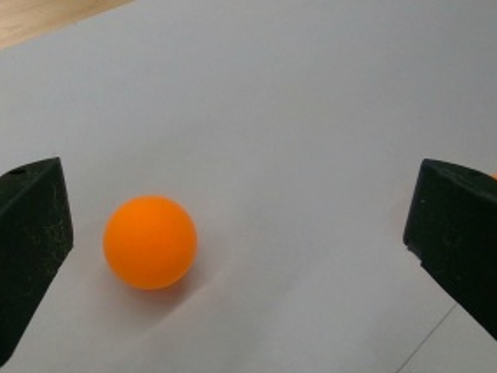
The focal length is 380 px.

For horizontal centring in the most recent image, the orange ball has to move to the right.
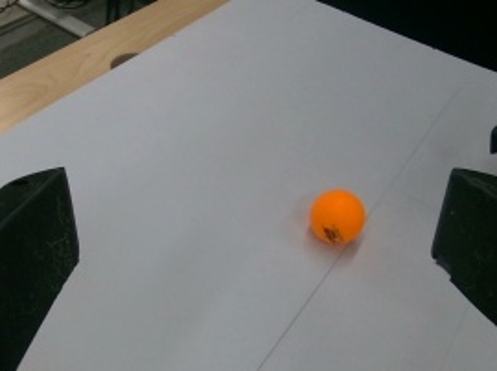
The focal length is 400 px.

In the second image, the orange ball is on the right.
